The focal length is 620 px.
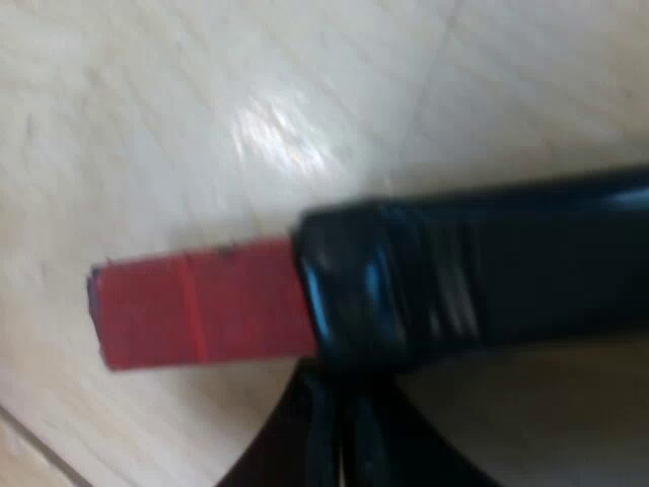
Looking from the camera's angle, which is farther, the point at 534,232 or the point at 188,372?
the point at 188,372

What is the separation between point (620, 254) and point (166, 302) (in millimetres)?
73

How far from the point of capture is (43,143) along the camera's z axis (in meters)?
0.155

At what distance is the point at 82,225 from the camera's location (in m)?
0.155

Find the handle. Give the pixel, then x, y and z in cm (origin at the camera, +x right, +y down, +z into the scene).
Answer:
(477, 274), at (2.1, 0.3, 9.2)

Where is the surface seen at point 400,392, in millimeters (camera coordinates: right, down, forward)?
(10, 21, 93)

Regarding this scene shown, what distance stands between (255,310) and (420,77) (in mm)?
50

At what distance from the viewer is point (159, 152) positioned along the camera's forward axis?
0.457 ft

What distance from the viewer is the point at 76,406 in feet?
0.553

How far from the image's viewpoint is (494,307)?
91mm

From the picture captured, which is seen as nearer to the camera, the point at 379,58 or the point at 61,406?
the point at 379,58

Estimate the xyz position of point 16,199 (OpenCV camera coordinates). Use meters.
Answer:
(-0.083, -0.015, 0.164)

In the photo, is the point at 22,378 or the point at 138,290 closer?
the point at 138,290

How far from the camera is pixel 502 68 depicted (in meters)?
0.103

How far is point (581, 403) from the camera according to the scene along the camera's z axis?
107 millimetres

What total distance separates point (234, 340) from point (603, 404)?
0.208ft

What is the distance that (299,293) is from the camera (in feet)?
0.325

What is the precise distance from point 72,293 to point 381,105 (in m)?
0.097
